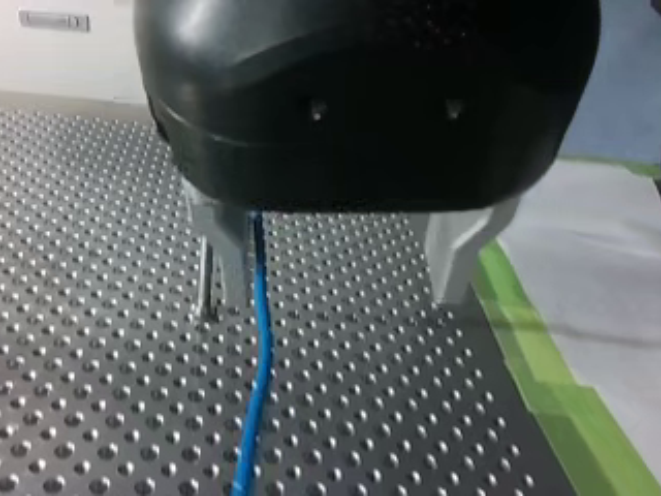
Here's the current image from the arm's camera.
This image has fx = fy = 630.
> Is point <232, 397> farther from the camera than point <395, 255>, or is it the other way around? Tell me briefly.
Point <395, 255> is further away.
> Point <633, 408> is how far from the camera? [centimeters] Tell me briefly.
Roughly 39.4 cm.
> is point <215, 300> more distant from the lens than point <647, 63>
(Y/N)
N.
